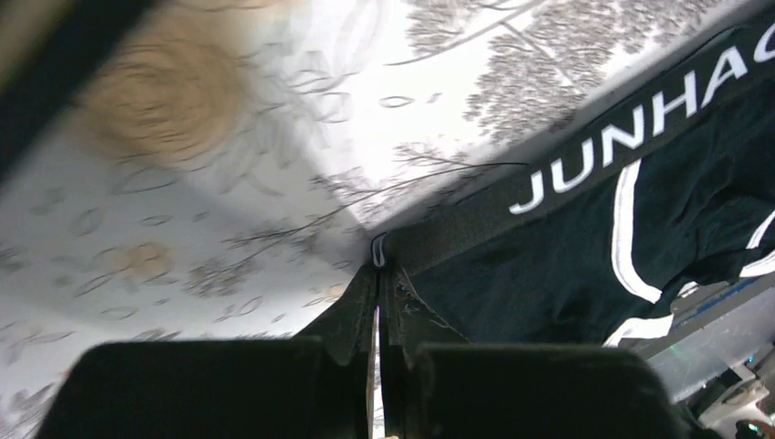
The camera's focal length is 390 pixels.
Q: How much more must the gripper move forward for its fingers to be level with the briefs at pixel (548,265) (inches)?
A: 0.8 inches
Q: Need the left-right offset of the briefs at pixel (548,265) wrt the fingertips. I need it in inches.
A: 3.0 inches right
